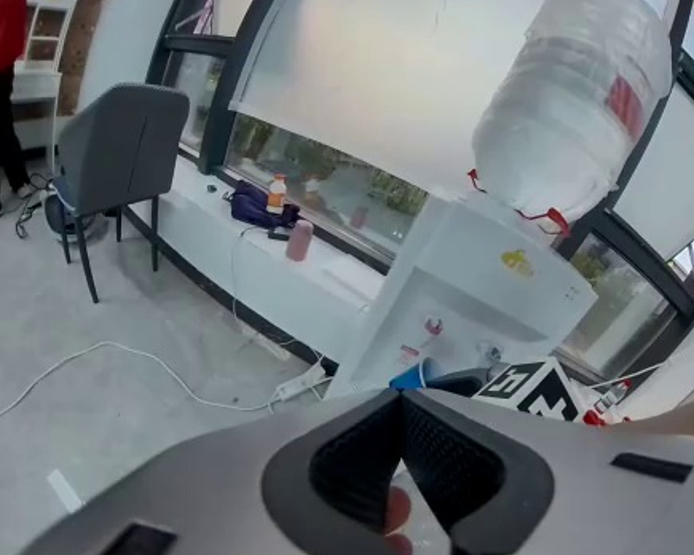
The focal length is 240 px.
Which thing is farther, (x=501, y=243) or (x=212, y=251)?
(x=212, y=251)

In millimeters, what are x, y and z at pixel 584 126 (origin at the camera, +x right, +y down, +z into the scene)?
(293, -200, 180)

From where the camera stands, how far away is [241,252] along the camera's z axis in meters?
0.918

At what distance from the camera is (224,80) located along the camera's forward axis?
0.968 meters

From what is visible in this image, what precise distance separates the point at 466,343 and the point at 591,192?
30.8cm

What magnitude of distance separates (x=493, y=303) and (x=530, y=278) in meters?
0.061

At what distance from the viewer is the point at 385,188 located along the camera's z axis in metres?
0.990

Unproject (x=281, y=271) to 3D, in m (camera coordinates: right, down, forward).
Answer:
(-0.232, -0.019, 0.869)

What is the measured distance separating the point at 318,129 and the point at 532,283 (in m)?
1.049

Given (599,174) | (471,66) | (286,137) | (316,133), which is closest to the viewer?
(599,174)

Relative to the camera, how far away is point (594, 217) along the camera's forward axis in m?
0.550

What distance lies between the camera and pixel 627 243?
0.529 meters

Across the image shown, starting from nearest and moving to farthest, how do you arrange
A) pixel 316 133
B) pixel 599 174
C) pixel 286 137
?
pixel 599 174 < pixel 316 133 < pixel 286 137

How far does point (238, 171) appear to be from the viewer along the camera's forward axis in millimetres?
1268

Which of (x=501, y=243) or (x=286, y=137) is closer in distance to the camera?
(x=501, y=243)

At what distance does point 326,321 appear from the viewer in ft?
2.857

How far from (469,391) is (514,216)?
10.46 inches

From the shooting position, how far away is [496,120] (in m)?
0.264

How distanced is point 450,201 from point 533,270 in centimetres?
14.1

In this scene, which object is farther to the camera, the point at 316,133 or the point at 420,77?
the point at 316,133

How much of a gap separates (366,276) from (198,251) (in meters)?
0.744

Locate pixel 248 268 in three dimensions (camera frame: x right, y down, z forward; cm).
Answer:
(-38.1, -3.2, 93.3)

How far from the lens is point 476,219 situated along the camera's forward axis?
25.2cm
